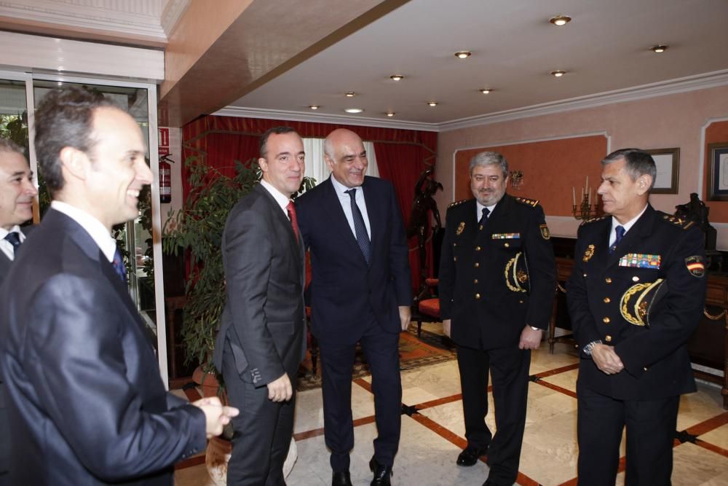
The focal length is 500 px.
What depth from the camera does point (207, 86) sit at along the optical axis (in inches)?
137

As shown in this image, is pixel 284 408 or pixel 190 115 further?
pixel 190 115

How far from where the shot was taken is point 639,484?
1930 millimetres

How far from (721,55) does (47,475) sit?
4.73 m

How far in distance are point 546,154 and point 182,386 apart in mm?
4889

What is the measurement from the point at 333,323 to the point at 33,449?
5.16 ft

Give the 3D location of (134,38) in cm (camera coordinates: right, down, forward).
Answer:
(-151, -135, 329)

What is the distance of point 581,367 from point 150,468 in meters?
1.78

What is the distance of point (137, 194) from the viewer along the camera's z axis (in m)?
1.10

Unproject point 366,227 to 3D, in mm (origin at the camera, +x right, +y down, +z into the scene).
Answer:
(13, -76, 2482)

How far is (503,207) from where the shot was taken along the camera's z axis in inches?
100

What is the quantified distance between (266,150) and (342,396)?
49.8 inches

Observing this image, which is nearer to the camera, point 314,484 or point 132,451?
point 132,451

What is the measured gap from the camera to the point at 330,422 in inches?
98.9

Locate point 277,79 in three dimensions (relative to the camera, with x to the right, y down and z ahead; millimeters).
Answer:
(-798, -1509, 4633)

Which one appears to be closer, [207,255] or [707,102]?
[207,255]

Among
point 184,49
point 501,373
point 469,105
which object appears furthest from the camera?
point 469,105

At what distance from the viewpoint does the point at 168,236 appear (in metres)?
3.26

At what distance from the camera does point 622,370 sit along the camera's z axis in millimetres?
1920

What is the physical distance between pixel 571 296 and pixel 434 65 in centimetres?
253

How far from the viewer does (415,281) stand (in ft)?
25.9

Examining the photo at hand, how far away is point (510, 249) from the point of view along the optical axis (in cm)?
249

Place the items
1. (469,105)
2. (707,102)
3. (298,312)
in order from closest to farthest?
(298,312) → (707,102) → (469,105)
